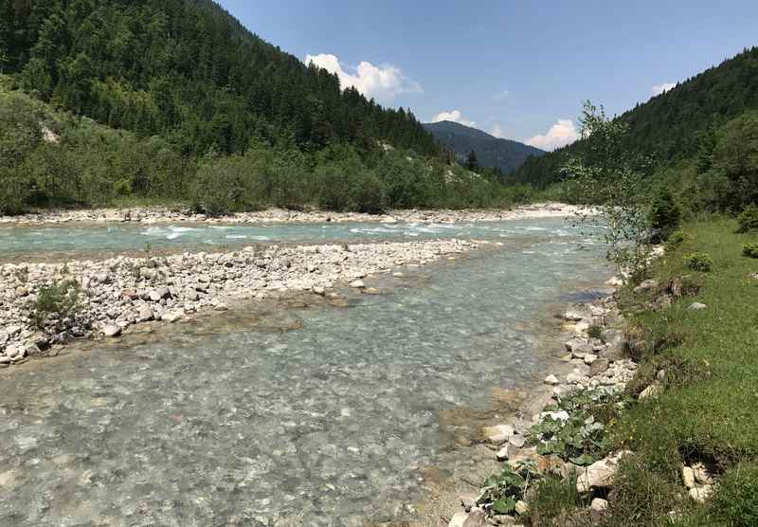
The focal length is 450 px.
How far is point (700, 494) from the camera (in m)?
5.305
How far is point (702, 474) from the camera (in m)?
5.668
